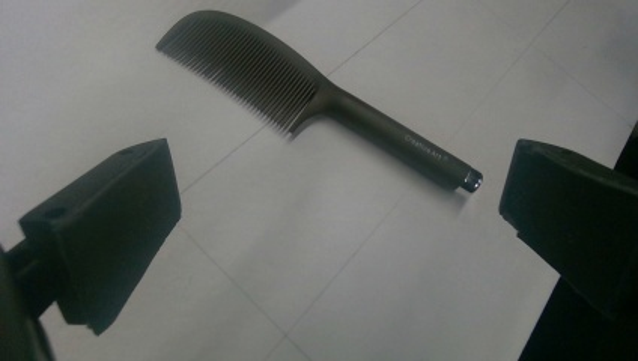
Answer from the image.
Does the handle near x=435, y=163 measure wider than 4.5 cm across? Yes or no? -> no
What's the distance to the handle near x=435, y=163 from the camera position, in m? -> I'd estimate 0.198 m.
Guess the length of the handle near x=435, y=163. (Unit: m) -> 0.103 m, roughly.
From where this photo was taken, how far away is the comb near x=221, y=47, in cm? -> That's 21.3 cm.
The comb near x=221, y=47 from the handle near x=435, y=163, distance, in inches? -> About 6.1 in, straight-line.
